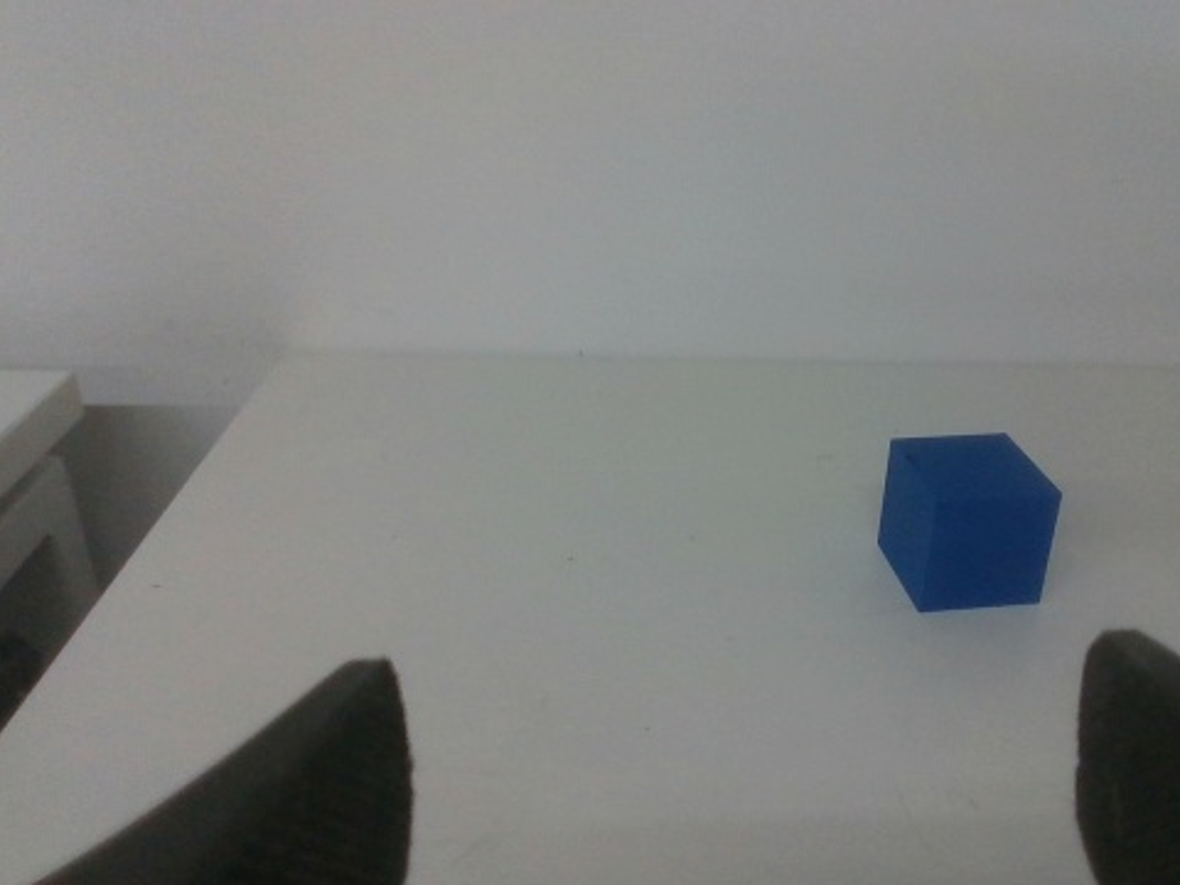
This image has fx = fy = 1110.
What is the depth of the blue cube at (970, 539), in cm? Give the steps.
Actual size ~ 6.9 cm
Opposite edges: (965, 435), (974, 604)
Apparent size = sqrt((974 - 965)**2 + (604 - 435)**2) = 169 px
Distance from the camera = focal length * actual size / apparent size = 1110 * 6.9 / 169 = 45.3 cm
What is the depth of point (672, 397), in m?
0.628
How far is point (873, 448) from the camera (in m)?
0.576
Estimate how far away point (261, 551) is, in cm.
47.4
